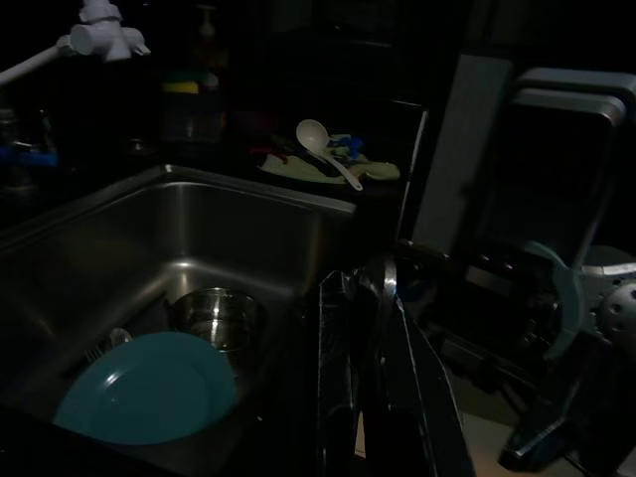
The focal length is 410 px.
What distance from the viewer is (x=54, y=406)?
1.616 ft

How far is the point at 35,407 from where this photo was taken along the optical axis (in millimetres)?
485

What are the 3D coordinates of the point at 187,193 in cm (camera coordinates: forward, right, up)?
(71.6, -23.7, 8.2)

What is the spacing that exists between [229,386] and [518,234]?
448 millimetres

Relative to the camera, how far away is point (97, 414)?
0.47 metres

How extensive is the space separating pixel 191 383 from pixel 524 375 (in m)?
0.46

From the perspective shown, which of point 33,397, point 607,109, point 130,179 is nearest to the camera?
point 607,109

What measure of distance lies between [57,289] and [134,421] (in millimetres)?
213

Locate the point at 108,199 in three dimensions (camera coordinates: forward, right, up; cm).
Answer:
(60.3, -32.0, 6.0)

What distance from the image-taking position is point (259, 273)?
75.9 centimetres

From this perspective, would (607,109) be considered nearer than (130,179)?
Yes

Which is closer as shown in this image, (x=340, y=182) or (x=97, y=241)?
(x=97, y=241)

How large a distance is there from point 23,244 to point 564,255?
1.840 ft

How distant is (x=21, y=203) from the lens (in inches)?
20.24

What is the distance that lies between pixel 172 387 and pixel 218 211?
0.33 meters

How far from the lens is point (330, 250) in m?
0.71

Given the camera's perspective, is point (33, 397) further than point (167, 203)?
No

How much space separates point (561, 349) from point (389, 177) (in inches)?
26.17

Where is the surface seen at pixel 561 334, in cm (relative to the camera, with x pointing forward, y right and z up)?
(14.8, 9.2, -3.6)

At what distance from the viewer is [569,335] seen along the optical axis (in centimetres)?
14.7

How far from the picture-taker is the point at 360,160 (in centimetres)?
85.7

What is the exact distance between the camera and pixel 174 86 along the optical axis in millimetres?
786

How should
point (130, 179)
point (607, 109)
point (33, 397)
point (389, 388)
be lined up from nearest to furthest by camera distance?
point (389, 388) → point (607, 109) → point (33, 397) → point (130, 179)
